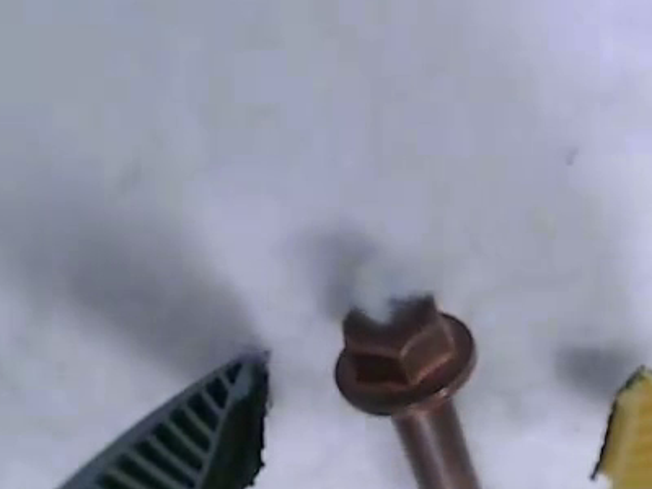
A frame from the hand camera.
**Question:** What is the direct line distance between point (7, 41) and point (246, 354)? (Unit: inches)
**Answer:** 2 in

**Question:** What's the distance to point (20, 232) from the camera position? (Unit: inches)
**Answer:** 4 in

**Question:** Which of the two, point (7, 41) or point (246, 354), is further from the camera?
**Answer:** point (246, 354)

**Question:** Is distance camera to point (457, 66) smaller than 5 in?
**Answer:** yep

**Question:** What depth does the camera see point (162, 447) at? (Unit: inches)
**Answer:** 4 in

